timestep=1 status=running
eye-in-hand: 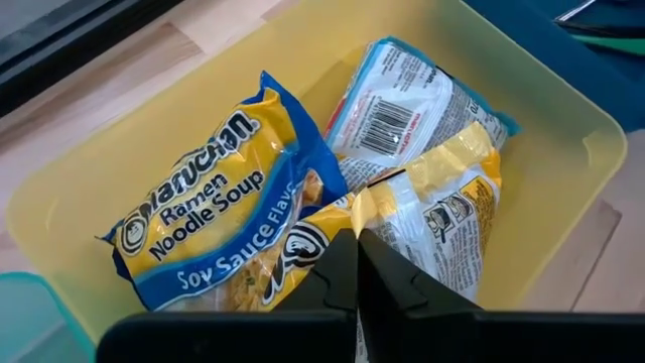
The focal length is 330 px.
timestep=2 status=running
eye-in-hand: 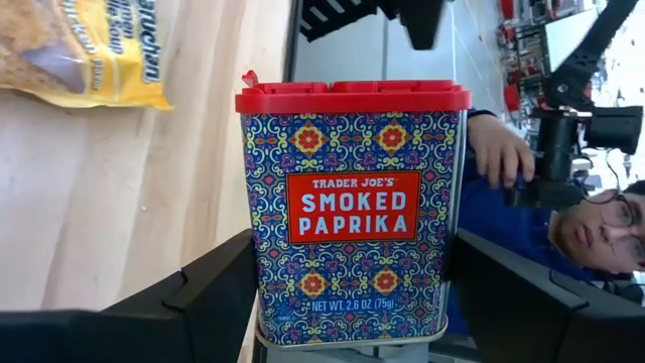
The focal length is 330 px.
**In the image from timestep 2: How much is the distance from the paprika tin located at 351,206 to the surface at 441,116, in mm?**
33 mm.

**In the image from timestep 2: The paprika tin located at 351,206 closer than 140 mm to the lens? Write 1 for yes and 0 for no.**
1

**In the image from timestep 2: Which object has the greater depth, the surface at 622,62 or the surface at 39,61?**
The surface at 622,62.

